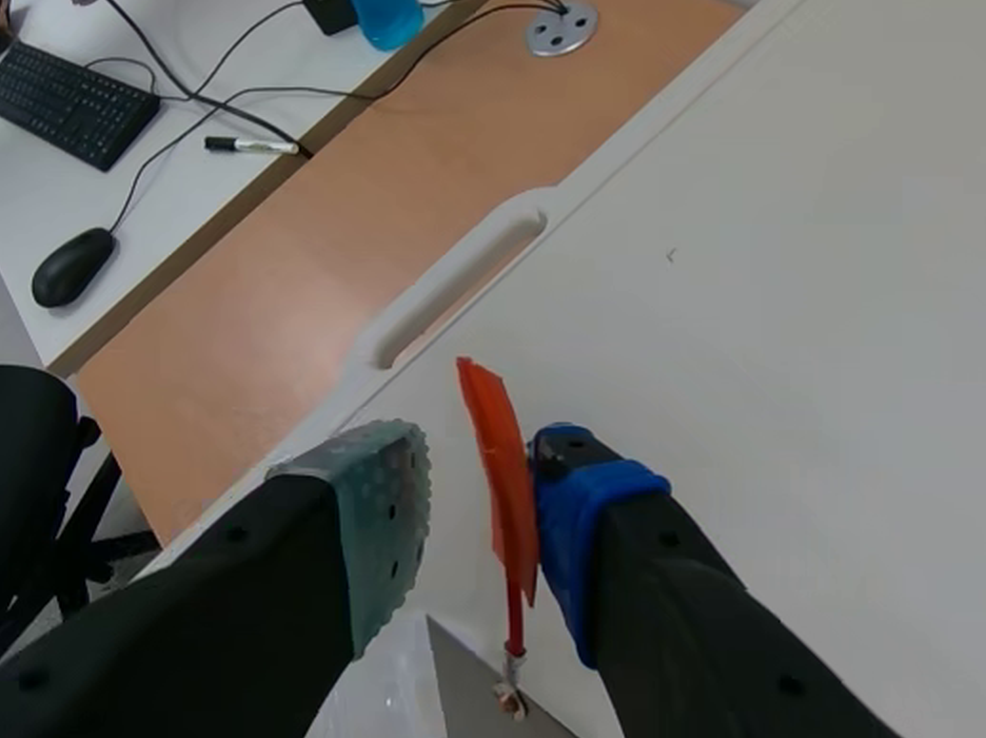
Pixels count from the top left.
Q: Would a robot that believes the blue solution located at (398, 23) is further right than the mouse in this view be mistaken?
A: no
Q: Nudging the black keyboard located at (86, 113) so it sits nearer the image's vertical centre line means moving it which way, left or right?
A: right
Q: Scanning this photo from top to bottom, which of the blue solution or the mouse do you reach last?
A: the mouse
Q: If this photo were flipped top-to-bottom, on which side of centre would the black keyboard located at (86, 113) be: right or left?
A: left
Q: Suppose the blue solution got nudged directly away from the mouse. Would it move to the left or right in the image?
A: right
